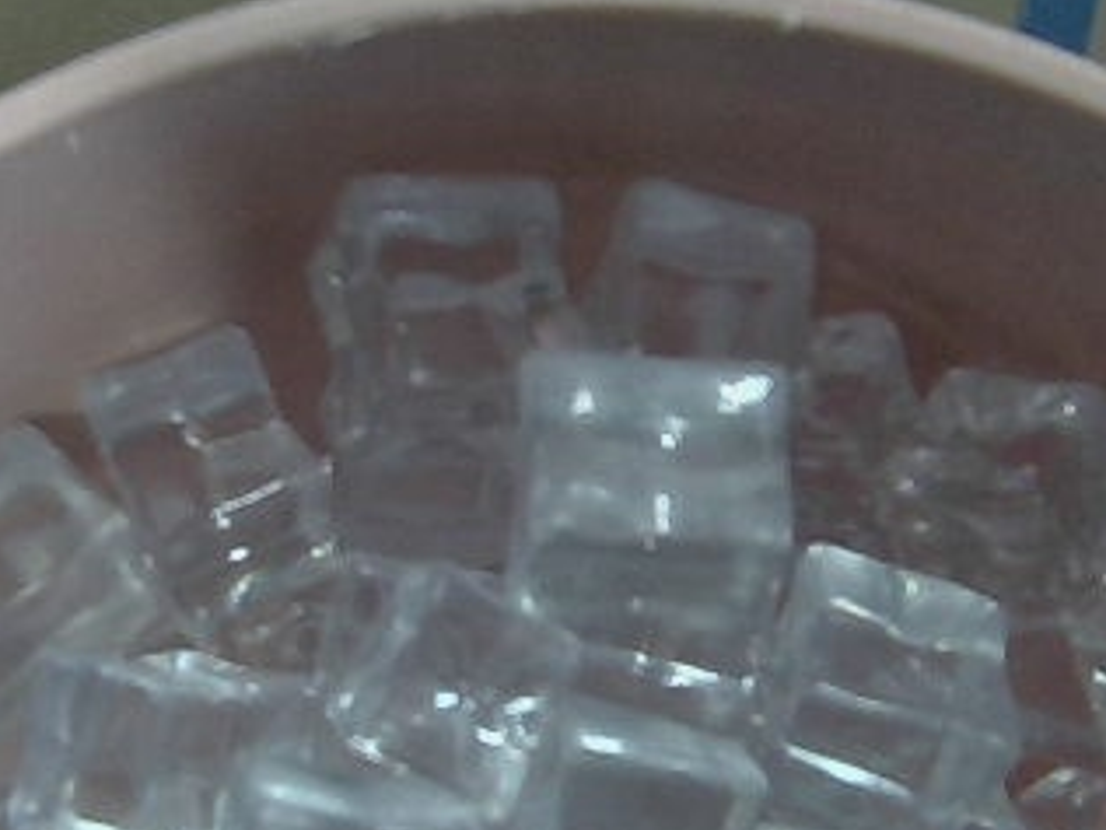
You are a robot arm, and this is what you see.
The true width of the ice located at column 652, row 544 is 2.6 cm.
